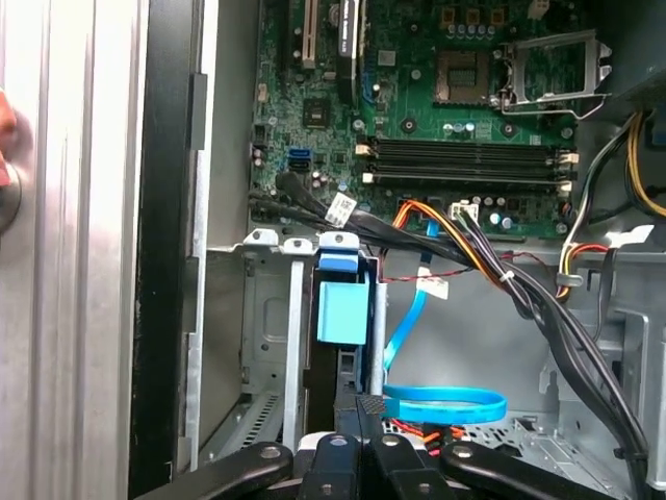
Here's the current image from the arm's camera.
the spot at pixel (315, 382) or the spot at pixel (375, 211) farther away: spot at pixel (375, 211)
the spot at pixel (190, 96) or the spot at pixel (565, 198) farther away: spot at pixel (565, 198)
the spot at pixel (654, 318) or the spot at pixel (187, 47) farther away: spot at pixel (654, 318)
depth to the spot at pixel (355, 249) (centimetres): 17.8
